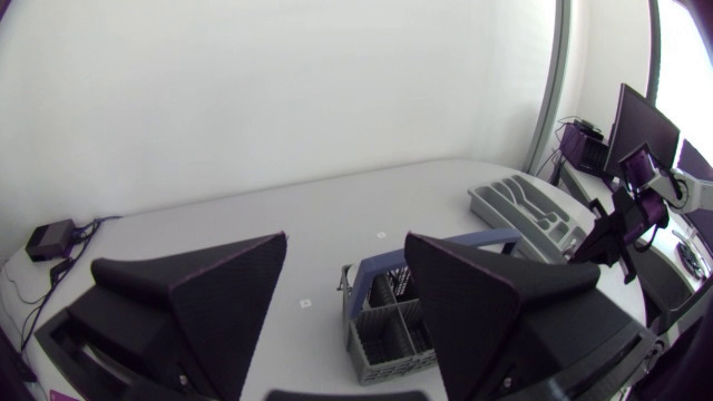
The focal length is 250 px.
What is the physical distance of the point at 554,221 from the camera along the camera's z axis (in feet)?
1.757

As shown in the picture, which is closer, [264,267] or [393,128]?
[264,267]

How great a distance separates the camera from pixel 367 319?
27.6 cm

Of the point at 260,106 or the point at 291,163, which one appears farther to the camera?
the point at 291,163

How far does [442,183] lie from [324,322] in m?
0.564

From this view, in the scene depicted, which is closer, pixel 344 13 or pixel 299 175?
pixel 344 13

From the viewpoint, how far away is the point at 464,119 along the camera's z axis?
88.4cm

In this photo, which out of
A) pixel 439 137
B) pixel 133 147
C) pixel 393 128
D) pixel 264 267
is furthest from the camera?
pixel 439 137

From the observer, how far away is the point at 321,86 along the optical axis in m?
0.620

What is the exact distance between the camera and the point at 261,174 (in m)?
0.673

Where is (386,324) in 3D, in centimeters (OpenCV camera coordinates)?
(5.3, 19.1, 29.6)

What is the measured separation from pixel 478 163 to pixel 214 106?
0.926 metres

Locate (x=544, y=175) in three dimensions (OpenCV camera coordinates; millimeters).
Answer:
(1338, -44, 1323)

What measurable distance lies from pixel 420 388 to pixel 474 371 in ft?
1.091

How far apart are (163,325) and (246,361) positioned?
1.84 inches

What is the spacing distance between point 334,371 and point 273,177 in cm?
52.9

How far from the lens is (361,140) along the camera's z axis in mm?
752

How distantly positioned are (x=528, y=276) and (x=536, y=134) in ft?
3.508

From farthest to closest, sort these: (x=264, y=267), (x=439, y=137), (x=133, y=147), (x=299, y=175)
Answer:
1. (x=439, y=137)
2. (x=299, y=175)
3. (x=133, y=147)
4. (x=264, y=267)

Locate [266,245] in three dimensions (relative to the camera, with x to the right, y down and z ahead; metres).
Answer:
(-0.029, 0.023, 0.087)

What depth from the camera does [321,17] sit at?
20.64 inches

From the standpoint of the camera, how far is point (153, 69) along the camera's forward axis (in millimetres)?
417

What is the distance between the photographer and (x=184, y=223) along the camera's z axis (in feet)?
1.770
